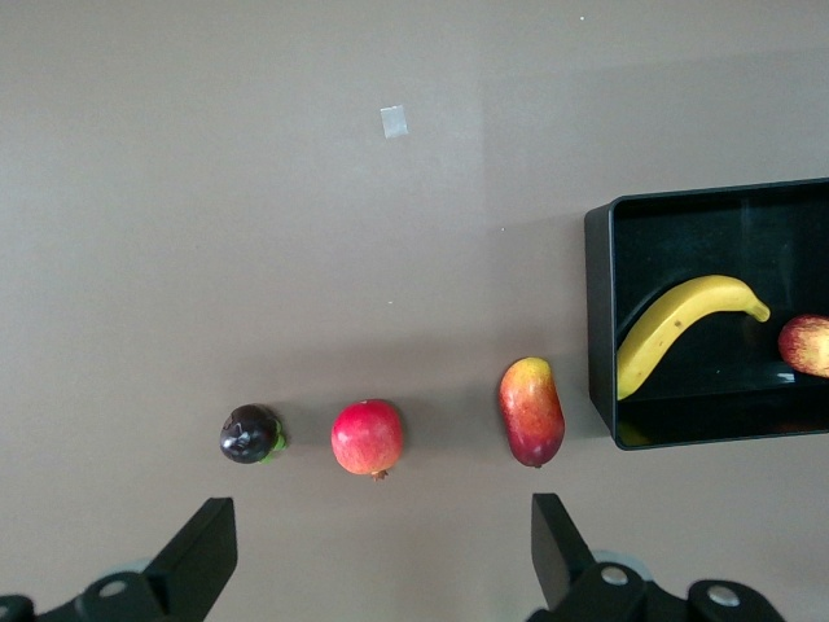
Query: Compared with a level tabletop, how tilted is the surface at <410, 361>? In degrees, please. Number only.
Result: 0
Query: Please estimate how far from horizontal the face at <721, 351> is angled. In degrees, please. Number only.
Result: 0
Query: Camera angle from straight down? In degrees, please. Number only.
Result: 10
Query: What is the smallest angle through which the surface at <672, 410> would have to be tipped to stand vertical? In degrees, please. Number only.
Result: 1
